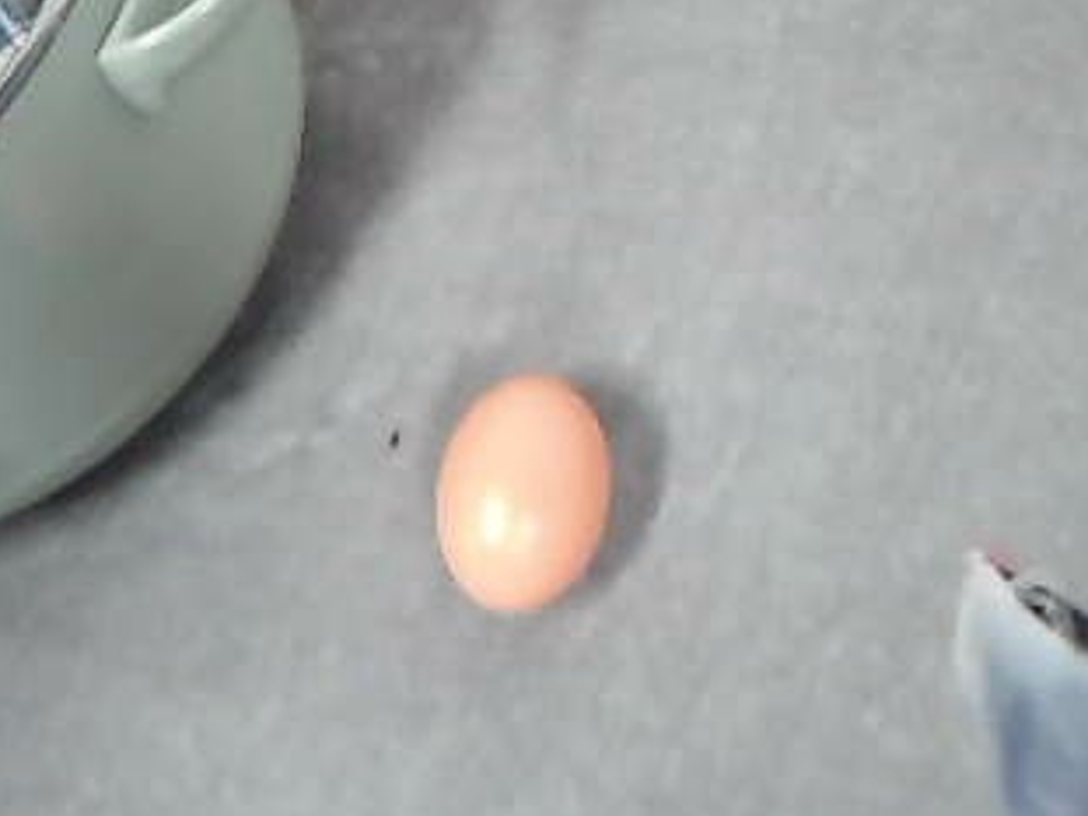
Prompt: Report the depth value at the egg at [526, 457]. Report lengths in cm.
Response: 37.8 centimetres

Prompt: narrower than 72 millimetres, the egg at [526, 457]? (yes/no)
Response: Yes

